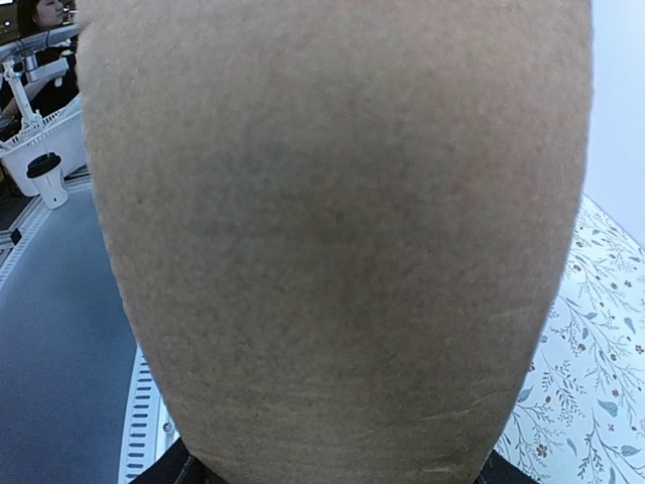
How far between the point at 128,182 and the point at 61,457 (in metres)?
0.397

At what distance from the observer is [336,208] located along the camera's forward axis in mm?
42

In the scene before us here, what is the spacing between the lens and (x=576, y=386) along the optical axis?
0.975ft

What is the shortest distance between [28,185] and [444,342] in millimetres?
1002

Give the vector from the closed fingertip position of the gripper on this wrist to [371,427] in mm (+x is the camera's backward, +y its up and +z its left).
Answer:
(41, 21, -7)

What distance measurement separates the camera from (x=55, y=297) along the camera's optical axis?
1.369 feet

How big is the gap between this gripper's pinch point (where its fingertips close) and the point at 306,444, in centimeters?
4.0

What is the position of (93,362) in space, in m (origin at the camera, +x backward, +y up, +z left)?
(-0.337, -0.150, 0.282)

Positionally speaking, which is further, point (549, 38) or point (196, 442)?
point (196, 442)

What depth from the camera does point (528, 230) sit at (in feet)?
0.130

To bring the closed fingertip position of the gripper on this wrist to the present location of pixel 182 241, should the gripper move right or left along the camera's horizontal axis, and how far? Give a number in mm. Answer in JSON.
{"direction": "left", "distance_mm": 21}

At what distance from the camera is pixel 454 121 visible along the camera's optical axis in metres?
0.037

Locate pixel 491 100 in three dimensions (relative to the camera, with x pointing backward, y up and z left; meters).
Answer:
(-0.036, 0.017, -0.020)

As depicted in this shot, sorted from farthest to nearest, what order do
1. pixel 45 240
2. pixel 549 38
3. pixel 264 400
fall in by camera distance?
pixel 45 240 > pixel 264 400 > pixel 549 38

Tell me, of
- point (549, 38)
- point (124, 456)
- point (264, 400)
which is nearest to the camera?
point (549, 38)

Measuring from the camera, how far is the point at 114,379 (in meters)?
0.321

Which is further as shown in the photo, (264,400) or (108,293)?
(108,293)

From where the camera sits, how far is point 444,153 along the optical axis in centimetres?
3.8

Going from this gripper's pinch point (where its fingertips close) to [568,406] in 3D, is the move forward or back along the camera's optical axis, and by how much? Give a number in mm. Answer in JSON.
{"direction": "forward", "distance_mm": 188}

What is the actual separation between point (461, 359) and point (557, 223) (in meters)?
0.024

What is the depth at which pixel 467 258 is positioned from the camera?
0.041m

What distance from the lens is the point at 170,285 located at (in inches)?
1.89

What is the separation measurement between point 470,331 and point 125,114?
0.057m

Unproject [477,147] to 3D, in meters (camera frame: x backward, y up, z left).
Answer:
(-0.038, 0.011, -0.018)

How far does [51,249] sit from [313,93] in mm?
696

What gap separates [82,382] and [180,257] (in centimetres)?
41.3

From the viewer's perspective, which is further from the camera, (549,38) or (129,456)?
(129,456)
